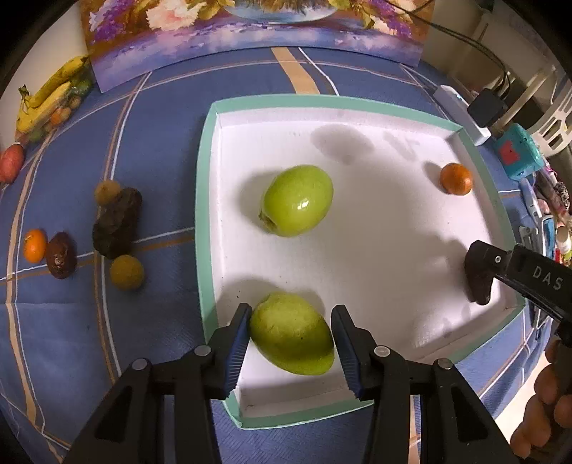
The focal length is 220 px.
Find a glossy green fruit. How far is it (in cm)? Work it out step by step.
Location: (295, 200)
Edges: (274, 178), (319, 223)
Span in pixels = sqrt((319 - 274)^2 + (223 - 178)^2) = 64 px
True span ≈ 3.6 cm
Distance from the camera = focal length * true span / span in pixels = 220 * 3.6 / 64 = 12.4 cm
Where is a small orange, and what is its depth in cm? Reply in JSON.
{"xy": [455, 178], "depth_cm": 15.4}
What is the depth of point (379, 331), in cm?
13.4
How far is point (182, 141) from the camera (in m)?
0.160
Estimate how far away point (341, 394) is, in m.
0.117
